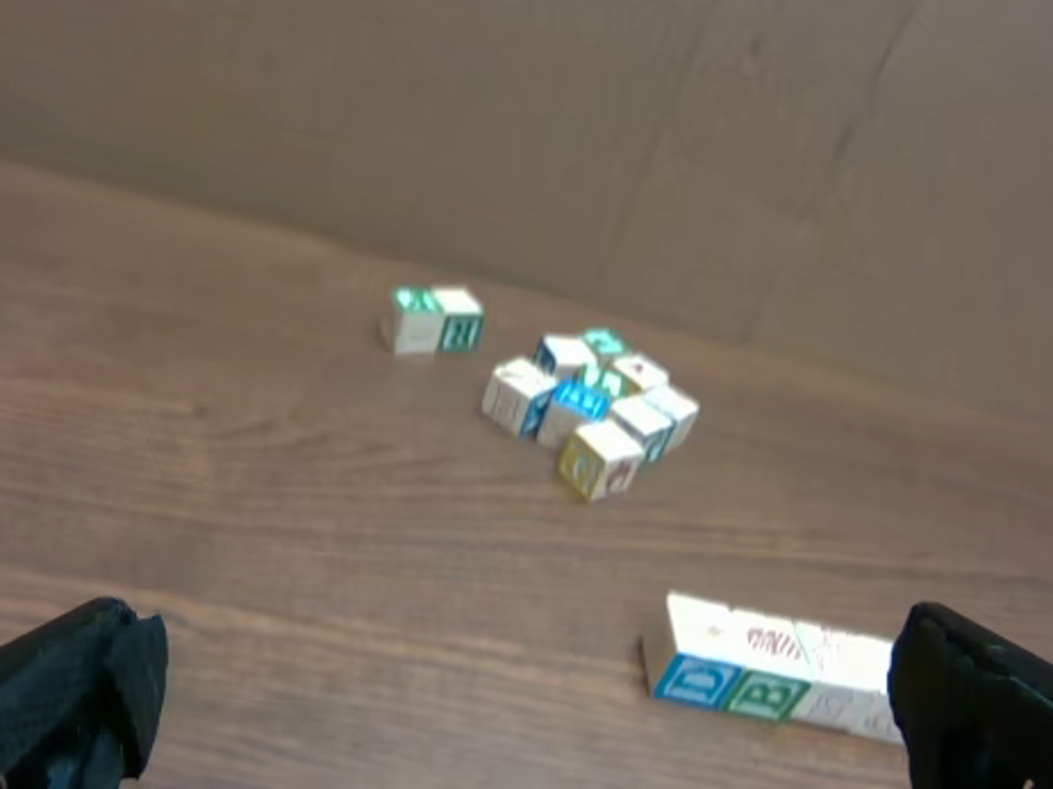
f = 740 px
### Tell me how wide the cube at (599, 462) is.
~4 cm

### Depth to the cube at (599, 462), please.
~39 cm

